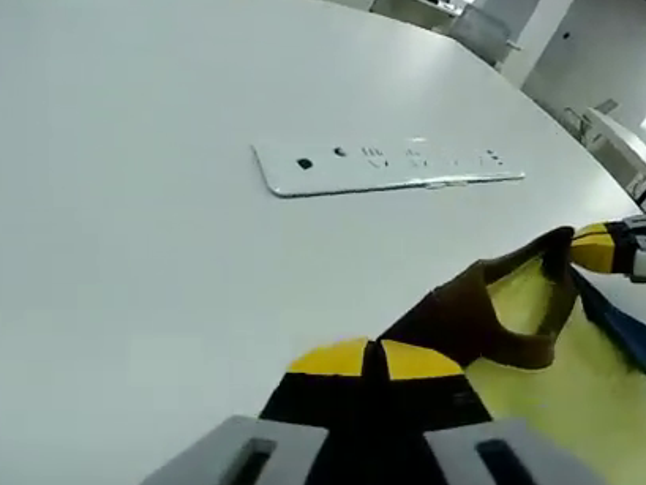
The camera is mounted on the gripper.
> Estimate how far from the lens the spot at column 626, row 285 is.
Maybe 258 millimetres.
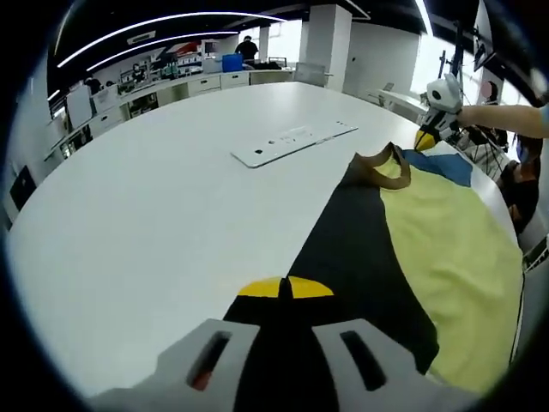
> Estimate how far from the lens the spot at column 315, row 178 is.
Maybe 214 millimetres.
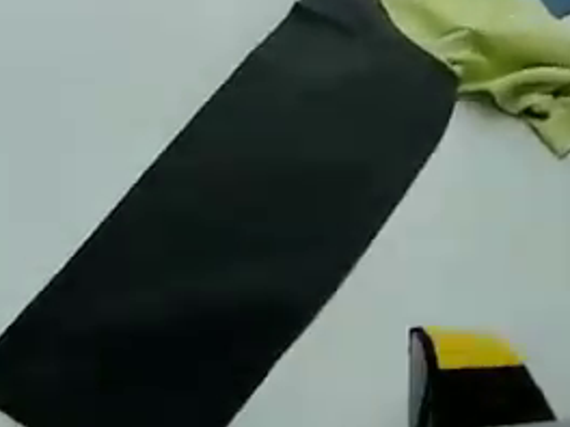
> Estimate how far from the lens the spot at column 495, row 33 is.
Maybe 319 millimetres.
